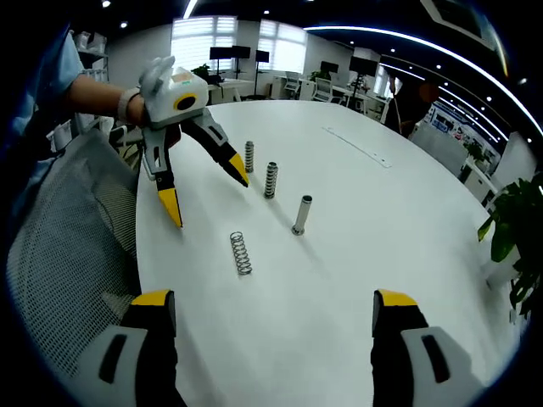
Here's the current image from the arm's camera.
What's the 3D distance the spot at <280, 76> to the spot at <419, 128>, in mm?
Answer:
Roughly 4097 millimeters.
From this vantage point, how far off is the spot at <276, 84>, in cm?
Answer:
Roughly 383.3 centimeters.
